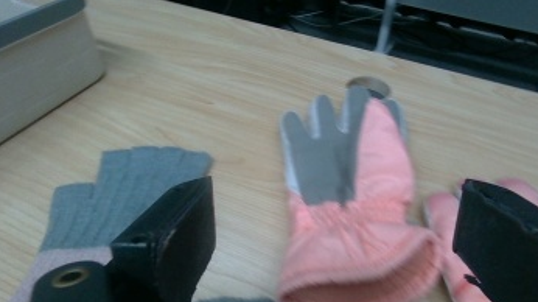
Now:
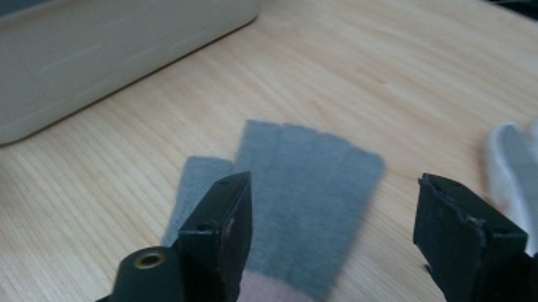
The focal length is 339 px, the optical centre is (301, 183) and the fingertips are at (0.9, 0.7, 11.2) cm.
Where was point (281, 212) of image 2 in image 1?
[132, 205]
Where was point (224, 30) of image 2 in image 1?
[76, 89]
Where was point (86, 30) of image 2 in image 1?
out of view
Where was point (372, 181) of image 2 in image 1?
[201, 170]
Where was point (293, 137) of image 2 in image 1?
[140, 155]
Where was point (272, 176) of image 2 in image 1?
[125, 184]
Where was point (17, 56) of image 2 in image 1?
out of view
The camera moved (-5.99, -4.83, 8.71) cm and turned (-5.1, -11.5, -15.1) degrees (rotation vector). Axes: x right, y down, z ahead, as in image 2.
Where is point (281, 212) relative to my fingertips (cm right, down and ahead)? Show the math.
In image 1: (132, 205)
Lens distortion: small
Corrected for the turn = (132, 205) rotated by (5.1, 11.5, 15.1) degrees = (213, 141)
Parallax in y = 141 - 212 = -71 px
Pixels from centre = 141 - 183 = -42 px
Depth = (focal length * move down - pixels from centre * move ahead) / parallax = (339 * (-4.83) - (-42) * 8.71) / (-71) = (-1637.37 - (-365.82)) / (-71) = -1271.55 / (-71) = 17.9 cm
Right of the camera = (x - centre x) * depth / focal length = (281 - 301) * 17.9 / 339 = -1.1 cm
Down from the camera = (y - centre y) * depth / focal length = (212 - 183) * 17.9 / 339 = 1.5 cm
From the fingertips = (right, down, depth) - fingertips = (-1.1, 1.5, 17.9) - (0.9, 0.7, 11.2) = (-2.0, 0.8, 6.7) cm
Between the fingers? no
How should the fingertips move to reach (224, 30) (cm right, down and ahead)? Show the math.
In image 1: (76, 89)
Lens distortion: small, but the shift is too small to rely on once the turn is undone
Depth: about 28.9 cm
Right of the camera = (x - centre x) * depth / focal length = (224 - 301) * 28.9 / 339 = -6.6 cm
Down from the camera = (y - centre y) * depth / focal length = (30 - 183) * 28.9 / 339 = -13.0 cm
From the fingertips = (right, down, depth) - fingertips = (-6.6, -13.0, 28.9) - (0.9, 0.7, 11.2) = (-7.5, -13.7, 17.7) cm
Between the fingers? no
